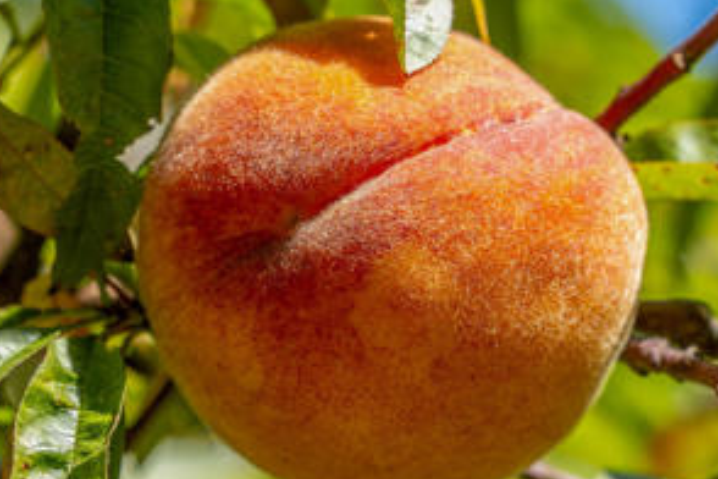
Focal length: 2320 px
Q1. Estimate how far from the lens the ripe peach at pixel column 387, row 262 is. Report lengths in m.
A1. Roughly 0.338 metres.

